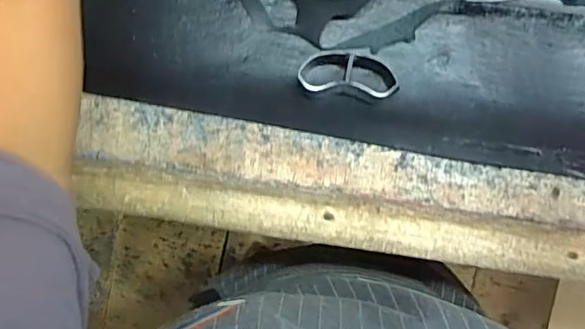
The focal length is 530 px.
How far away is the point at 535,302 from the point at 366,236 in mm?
1142

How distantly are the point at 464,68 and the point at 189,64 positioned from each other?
25.0 cm

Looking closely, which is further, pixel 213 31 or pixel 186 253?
pixel 186 253

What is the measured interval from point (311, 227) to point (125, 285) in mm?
1053

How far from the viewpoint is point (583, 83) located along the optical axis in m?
0.485

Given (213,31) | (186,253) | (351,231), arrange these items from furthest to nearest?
(186,253) > (213,31) > (351,231)

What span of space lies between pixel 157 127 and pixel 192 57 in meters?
0.072

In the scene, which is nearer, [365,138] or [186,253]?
[365,138]

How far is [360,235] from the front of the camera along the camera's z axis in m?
0.435

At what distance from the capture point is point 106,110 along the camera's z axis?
0.475 m

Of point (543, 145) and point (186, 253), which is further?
point (186, 253)

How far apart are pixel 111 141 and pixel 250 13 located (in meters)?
0.171

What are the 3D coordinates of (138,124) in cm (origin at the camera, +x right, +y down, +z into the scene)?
(-13.9, -3.6, 47.5)

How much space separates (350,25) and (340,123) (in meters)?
0.090

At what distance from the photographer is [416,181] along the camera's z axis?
1.556 feet

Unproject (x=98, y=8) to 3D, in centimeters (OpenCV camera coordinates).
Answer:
(-18.0, -14.4, 48.9)

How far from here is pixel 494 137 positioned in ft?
1.542

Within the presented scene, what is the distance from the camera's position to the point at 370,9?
486 millimetres

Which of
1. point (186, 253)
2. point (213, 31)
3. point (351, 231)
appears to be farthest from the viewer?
point (186, 253)

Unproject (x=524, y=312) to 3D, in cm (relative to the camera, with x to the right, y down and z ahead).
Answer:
(60.4, 38.6, 139.4)

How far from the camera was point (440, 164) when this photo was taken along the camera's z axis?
0.474 m

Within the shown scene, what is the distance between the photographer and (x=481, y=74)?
1.598 feet

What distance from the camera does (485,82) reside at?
0.487 m
